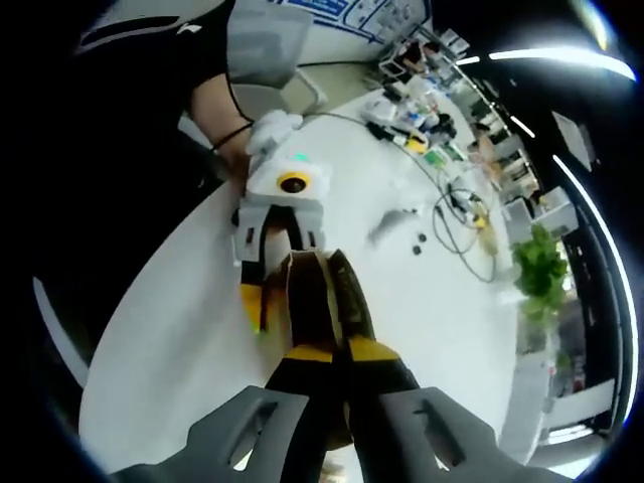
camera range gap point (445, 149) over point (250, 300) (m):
0.430
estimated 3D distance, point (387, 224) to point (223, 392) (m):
0.393
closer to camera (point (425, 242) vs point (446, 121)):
point (425, 242)
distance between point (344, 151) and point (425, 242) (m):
0.275
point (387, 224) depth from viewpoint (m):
0.416
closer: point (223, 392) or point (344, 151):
point (223, 392)
